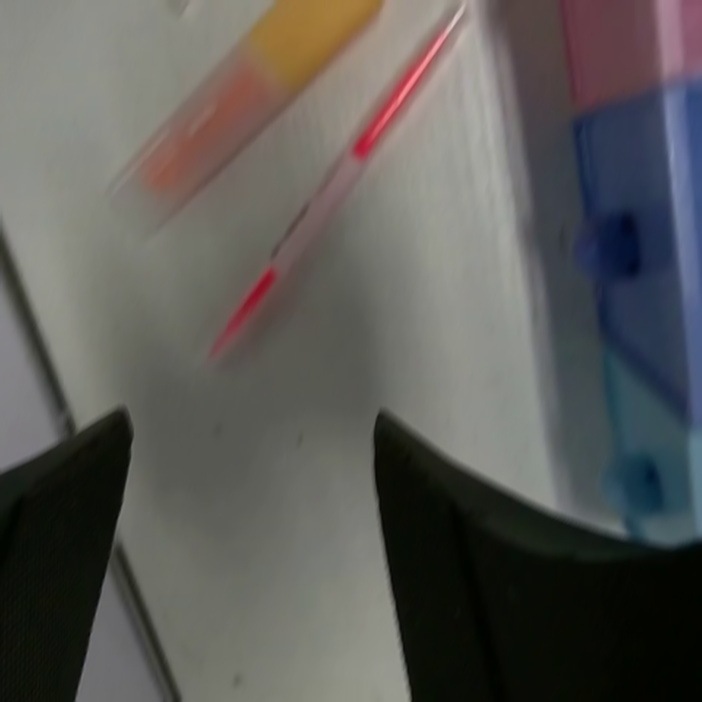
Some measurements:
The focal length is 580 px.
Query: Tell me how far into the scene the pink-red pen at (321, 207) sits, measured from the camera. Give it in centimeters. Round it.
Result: 21
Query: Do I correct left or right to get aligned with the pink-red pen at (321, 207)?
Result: right
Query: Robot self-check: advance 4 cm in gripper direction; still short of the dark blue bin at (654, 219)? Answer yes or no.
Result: No.
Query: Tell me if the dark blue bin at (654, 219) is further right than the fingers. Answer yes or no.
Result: Yes.
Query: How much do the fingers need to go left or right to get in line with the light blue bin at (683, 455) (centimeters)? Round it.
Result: 10 to the right
